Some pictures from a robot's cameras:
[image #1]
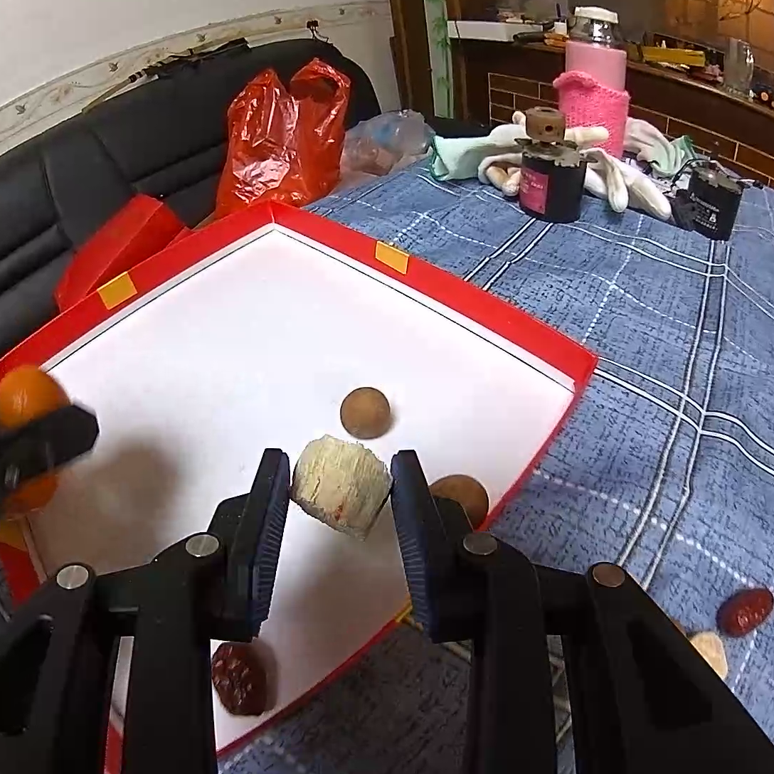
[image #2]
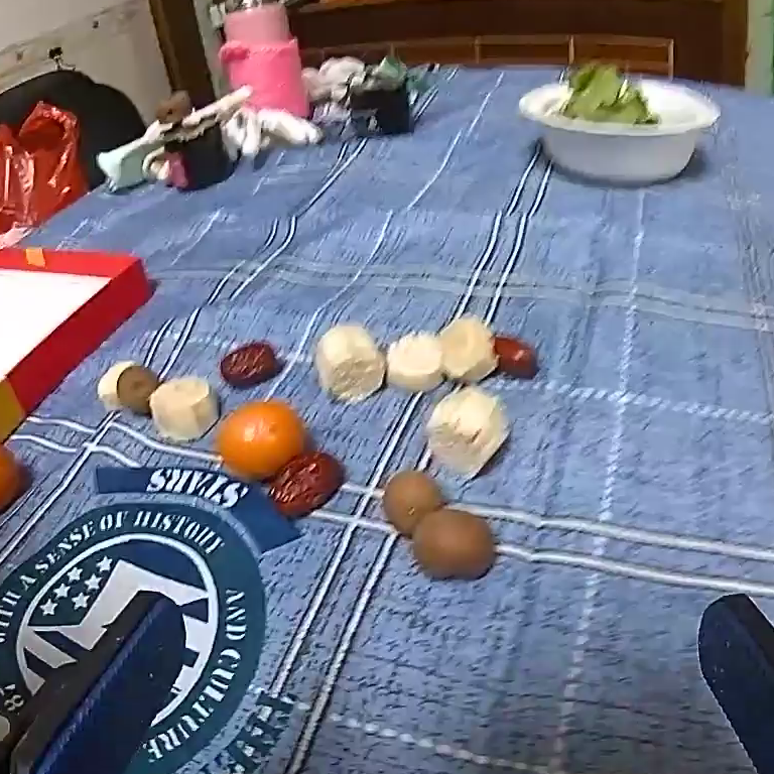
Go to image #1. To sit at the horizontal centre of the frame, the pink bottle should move left.
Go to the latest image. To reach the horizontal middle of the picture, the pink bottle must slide right.
